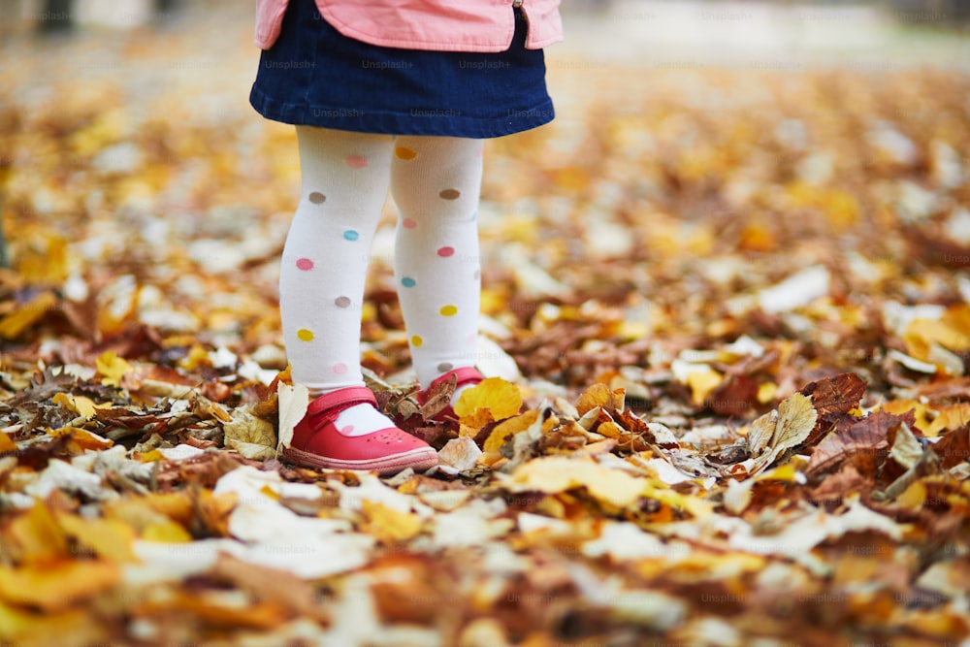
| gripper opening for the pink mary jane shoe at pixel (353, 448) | 7 cm. |
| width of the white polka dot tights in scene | 17 cm. |
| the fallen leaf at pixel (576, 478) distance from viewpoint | 113 cm. |
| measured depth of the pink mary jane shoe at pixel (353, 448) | 124 cm. |
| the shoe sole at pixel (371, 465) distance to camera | 123 cm. |
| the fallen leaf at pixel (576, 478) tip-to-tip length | 12 cm. |
